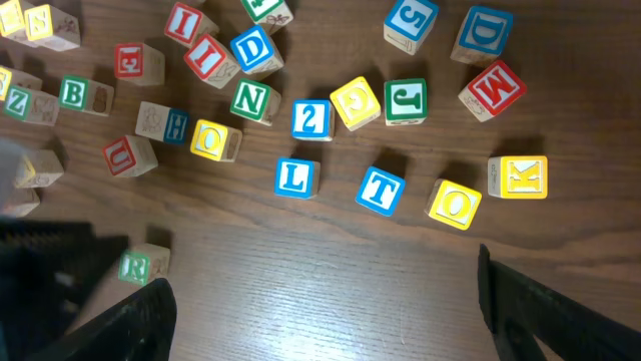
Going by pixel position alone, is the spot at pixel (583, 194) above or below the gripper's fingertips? above
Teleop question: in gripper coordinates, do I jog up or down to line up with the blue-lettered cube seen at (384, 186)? down
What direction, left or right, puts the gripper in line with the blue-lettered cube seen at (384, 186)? right
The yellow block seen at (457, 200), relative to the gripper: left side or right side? right
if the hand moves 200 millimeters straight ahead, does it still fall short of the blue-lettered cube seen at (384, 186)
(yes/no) no
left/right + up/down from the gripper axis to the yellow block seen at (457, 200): right: 102 millimeters / down: 42 millimeters
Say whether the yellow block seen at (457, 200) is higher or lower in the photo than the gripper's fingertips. higher
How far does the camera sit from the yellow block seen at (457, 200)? around 238 millimeters
